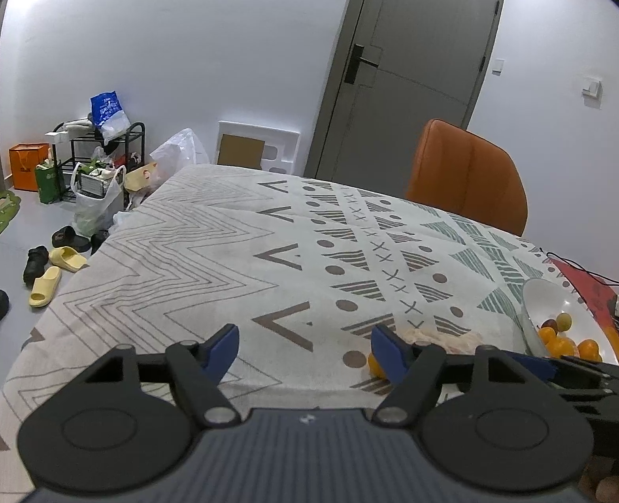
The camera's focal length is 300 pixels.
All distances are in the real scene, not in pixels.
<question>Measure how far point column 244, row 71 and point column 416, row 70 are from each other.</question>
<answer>0.94 meters</answer>
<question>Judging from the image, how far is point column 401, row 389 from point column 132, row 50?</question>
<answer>1.90 meters</answer>
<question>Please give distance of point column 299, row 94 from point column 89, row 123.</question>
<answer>1.24 meters</answer>
